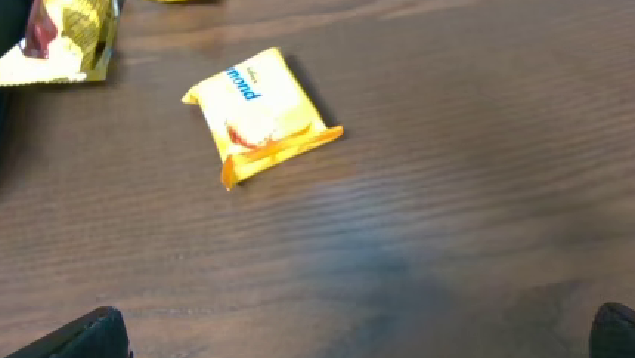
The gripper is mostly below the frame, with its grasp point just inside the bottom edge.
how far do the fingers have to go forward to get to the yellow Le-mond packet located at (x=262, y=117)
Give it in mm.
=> Roughly 147 millimetres.
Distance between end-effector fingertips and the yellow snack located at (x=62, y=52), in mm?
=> Roughly 249 millimetres.
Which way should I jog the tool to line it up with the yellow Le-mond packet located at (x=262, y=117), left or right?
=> Left.
